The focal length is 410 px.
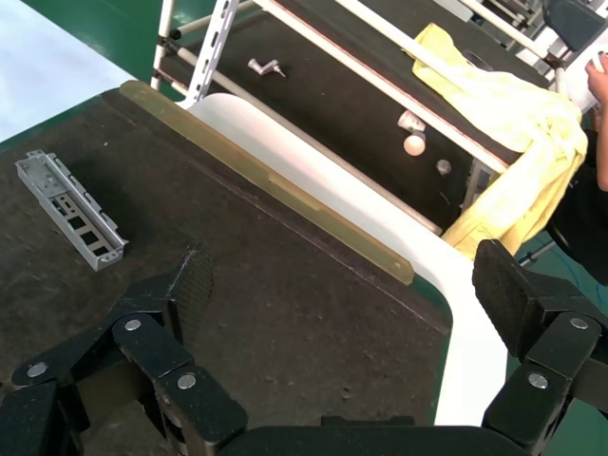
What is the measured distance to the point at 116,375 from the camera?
101 millimetres

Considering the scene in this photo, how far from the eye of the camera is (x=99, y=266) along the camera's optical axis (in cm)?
38.2

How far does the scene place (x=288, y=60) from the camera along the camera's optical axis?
1495mm

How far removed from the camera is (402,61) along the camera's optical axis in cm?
100.6

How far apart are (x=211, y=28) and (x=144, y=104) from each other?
0.179 metres

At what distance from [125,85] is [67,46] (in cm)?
11.3

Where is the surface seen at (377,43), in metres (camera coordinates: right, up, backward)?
(0.181, 0.451, -1.005)

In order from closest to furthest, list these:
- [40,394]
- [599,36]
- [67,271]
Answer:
[40,394], [67,271], [599,36]

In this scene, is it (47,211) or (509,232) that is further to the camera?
(509,232)

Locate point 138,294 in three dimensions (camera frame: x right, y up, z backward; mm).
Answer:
(-48, -19, -122)

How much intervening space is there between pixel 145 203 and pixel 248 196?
118mm

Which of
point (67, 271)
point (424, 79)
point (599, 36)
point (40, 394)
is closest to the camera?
point (40, 394)

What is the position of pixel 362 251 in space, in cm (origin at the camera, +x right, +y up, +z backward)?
(7.6, -3.0, -52.9)

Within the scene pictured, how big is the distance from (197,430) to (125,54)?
194.1 centimetres

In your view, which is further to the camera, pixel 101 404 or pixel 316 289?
pixel 316 289

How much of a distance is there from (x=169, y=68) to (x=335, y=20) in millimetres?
524

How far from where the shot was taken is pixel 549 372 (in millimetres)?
85

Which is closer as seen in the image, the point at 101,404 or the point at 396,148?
the point at 101,404

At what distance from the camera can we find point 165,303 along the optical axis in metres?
0.117

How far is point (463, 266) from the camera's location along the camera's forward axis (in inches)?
26.06

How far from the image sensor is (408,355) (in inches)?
18.94

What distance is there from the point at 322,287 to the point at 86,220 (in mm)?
252

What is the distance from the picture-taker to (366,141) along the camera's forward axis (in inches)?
56.69
